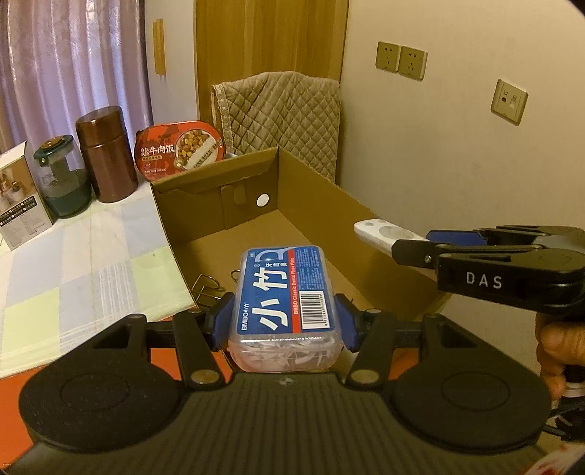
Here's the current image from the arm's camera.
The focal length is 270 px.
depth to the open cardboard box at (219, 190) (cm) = 41
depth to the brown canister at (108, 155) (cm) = 45
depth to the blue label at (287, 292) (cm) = 14
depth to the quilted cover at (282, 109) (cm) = 70
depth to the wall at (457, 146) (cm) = 60
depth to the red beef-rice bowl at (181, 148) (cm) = 54
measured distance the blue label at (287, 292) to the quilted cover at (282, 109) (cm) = 67
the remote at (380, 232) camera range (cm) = 22
